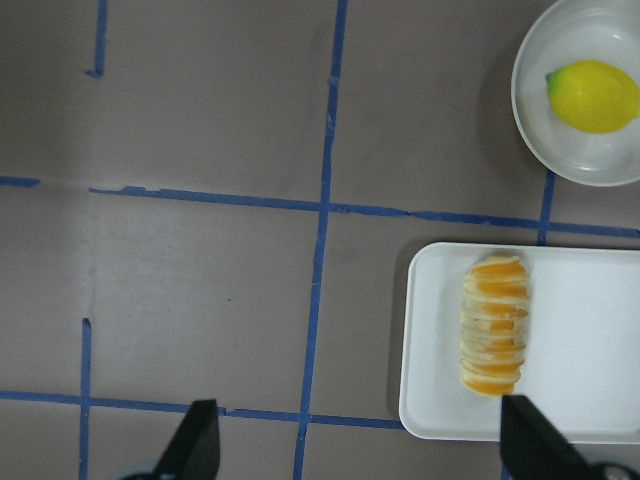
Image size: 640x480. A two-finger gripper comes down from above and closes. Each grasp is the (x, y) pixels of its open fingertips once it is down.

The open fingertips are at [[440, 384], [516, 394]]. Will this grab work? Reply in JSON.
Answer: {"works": false, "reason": "slips"}

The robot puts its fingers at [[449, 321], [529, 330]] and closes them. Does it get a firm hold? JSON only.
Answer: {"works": true}

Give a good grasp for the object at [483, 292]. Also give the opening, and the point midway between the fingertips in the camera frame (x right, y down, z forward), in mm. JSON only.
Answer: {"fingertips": [[450, 319], [528, 323]], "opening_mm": 85, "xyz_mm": [175, 91, 496]}

